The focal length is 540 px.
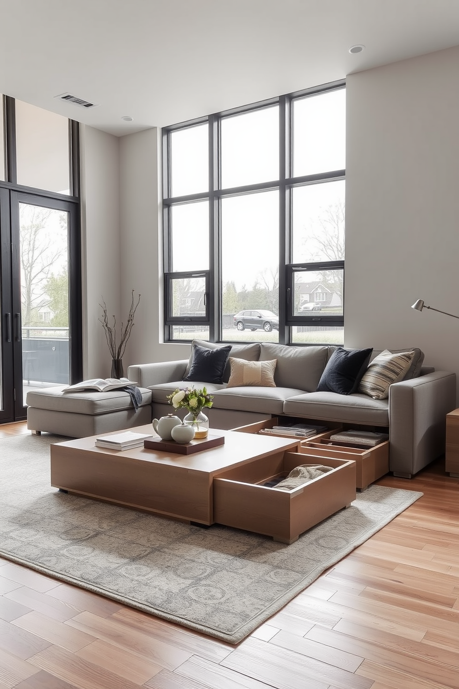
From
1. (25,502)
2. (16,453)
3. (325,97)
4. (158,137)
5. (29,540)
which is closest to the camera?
(29,540)

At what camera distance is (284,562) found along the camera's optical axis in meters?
2.26

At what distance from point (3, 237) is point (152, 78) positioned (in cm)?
217

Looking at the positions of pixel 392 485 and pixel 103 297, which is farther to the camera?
pixel 103 297

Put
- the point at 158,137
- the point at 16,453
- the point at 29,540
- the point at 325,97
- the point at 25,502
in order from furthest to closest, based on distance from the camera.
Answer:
the point at 158,137 → the point at 325,97 → the point at 16,453 → the point at 25,502 → the point at 29,540

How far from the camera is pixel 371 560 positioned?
2324mm

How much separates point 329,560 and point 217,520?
60cm

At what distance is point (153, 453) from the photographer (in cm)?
297

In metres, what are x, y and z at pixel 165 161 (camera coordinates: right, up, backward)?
(-0.76, 2.17, -6.45)

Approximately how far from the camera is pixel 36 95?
5.36 meters

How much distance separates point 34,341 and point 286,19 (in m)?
3.99

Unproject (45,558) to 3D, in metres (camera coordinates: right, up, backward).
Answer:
(-0.79, -0.91, -2.32)

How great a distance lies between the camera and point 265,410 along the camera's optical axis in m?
4.27

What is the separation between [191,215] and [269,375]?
244 cm

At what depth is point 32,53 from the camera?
454 centimetres

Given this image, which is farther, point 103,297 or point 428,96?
point 103,297

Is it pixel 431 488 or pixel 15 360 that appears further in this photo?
pixel 15 360

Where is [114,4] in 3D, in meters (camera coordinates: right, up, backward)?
(-0.82, 2.40, -3.85)

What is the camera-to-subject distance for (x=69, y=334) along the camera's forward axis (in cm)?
639

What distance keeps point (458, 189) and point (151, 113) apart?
3354 mm

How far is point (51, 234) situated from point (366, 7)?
394 cm

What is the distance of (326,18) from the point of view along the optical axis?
13.1 ft

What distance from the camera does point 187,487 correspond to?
264 centimetres
